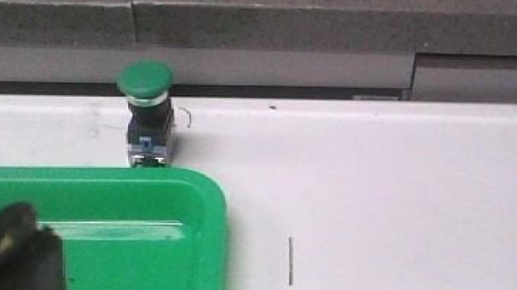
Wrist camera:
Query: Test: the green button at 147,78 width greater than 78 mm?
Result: No
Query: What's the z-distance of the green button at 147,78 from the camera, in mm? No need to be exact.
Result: 488 mm
